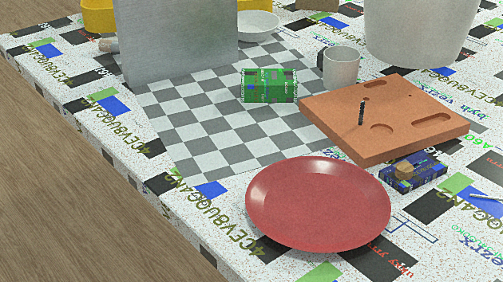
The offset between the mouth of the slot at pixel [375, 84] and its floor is 9 millimetres.
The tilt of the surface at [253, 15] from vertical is 35°.
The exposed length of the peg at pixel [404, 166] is 12 millimetres.
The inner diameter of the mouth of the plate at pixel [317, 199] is 159 millimetres.
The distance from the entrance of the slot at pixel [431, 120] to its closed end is 7 millimetres.
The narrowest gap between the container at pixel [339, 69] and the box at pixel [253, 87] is 42 millimetres.
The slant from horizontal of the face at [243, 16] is 55°.
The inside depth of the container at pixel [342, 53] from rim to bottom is 46 millimetres.
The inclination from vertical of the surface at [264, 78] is 90°.
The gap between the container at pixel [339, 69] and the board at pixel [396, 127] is 7 millimetres.
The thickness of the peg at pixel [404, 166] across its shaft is 21 millimetres.
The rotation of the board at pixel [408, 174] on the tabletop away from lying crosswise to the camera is 34°.
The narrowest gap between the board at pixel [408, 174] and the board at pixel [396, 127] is 10 millimetres.
